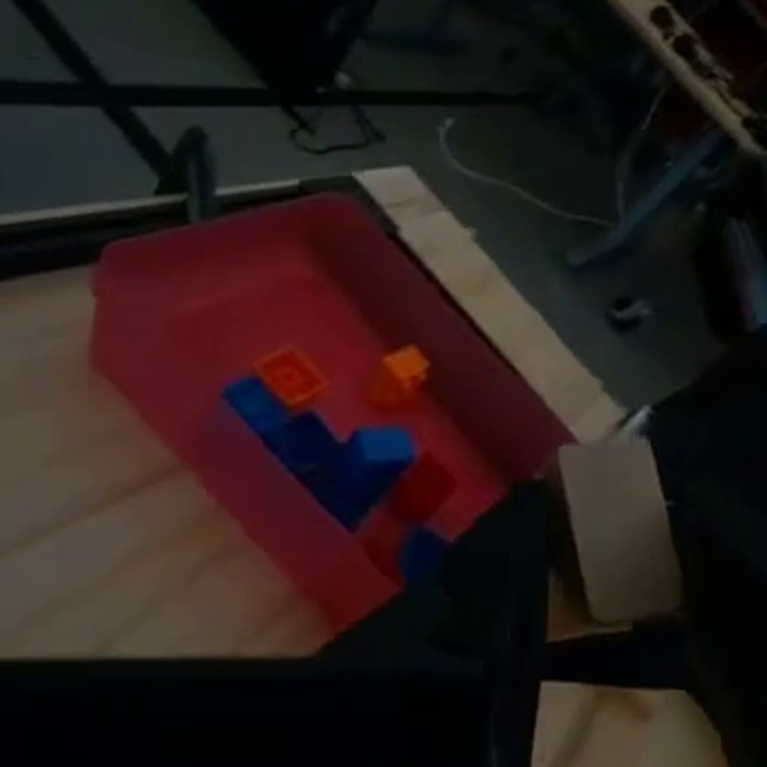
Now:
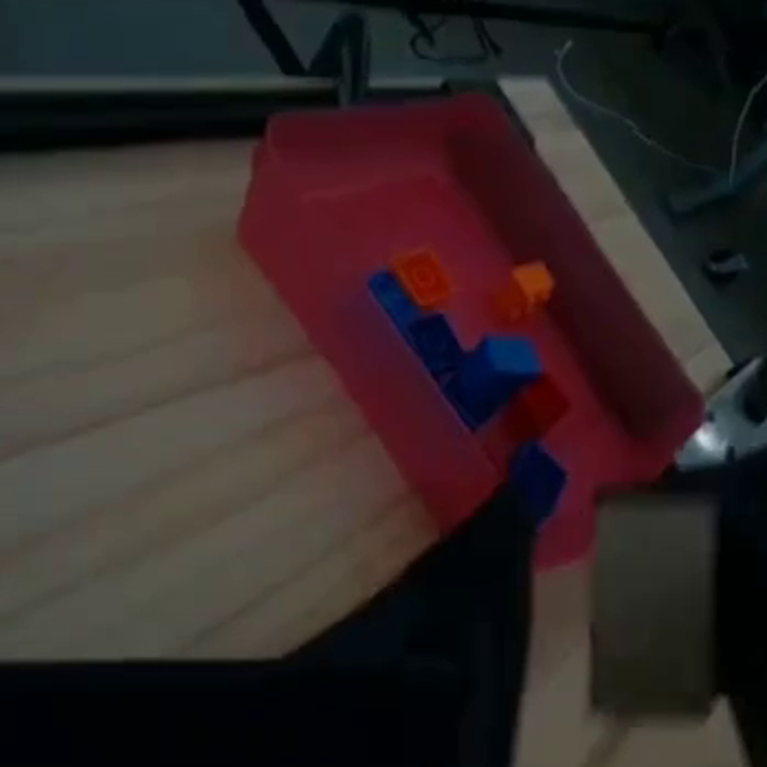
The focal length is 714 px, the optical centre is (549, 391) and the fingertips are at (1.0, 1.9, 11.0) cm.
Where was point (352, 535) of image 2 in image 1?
[237, 648]
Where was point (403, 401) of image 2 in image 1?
[274, 507]
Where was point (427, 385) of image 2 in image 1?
[295, 489]
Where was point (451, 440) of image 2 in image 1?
[328, 541]
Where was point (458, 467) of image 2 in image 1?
[340, 566]
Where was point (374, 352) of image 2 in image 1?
[239, 462]
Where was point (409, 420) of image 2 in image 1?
[283, 526]
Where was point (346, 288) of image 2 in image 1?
[204, 401]
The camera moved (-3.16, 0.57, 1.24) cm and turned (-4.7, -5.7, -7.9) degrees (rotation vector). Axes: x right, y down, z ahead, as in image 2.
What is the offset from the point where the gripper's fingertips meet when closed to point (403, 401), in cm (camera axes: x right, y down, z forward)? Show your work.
Same point in image 1: (274, 507)
Lens distortion: small
Corrected for the turn = (274, 507) rotated by (4.7, 5.7, 7.9) degrees = (346, 412)
Shift in x = 346 − 403 = -57 px
Pixels from centre = 346 − 549 = -203 px
Depth = (focal length × move right − pixels from centre × move ahead) ÷ shift = (714 × (-3.16) − (-203) × 1.24) ÷ (-57) = (-2256.24 − (-251.72)) ÷ (-57) = -2004.52 ÷ (-57) = 35.2 cm
Right of the camera = (x − centre x) × depth ÷ focal length = (403 − 549) × 35.2 ÷ 714 = -7.2 cm
Down from the camera = (y − centre y) × depth ÷ focal length = (401 − 391) × 35.2 ÷ 714 = 0.5 cm
From the fingertips = (right, down, depth) − fingertips = (-7.2, 0.5, 35.2) − (1.0, 1.9, 11.0) = (-8.2, -1.4, 24.2) cm
Between the fingers? no
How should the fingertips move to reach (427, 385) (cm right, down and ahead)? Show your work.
Same point in image 1: (295, 489)
Lens distortion: small
Corrected for the turn = (295, 489) rotated by (4.7, 5.7, 7.9) degrees = (367, 398)
Shift in x = 367 − 427 = -60 px
Pixels from centre = 367 − 549 = -182 px
Depth = (focal length × move right − pixels from centre × move ahead) ÷ shift = (714 × (-3.16) − (-182) × 1.24) ÷ (-60) = (-2256.24 − (-225.68)) ÷ (-60) = -2030.56 ÷ (-60) = 33.8 cm
Right of the camera = (x − centre x) × depth ÷ focal length = (427 − 549) × 33.8 ÷ 714 = -5.8 cm
Down from the camera = (y − centre y) × depth ÷ focal length = (385 − 391) × 33.8 ÷ 714 = -0.3 cm
From the fingertips = (right, down, depth) − fingertips = (-5.8, -0.3, 33.8) − (1.0, 1.9, 11.0) = (-6.8, -2.2, 22.8) cm
Between the fingers? no
